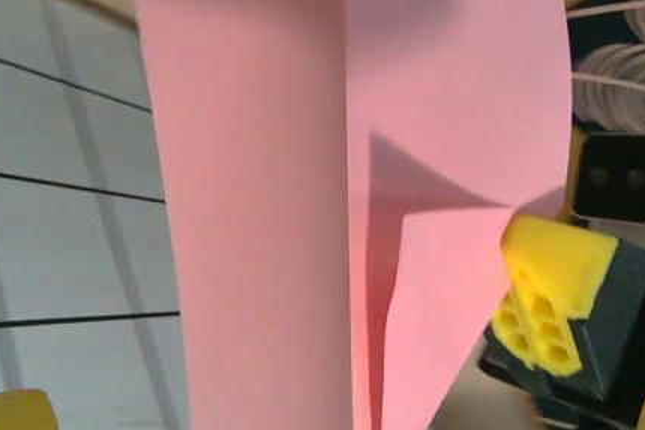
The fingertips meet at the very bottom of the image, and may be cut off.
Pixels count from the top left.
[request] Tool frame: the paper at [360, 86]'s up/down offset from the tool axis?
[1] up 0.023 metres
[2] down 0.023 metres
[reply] [1]
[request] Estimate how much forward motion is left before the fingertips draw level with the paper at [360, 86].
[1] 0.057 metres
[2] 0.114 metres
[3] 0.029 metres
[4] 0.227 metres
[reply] [2]
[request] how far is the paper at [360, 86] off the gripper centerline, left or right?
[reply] right 0.006 metres
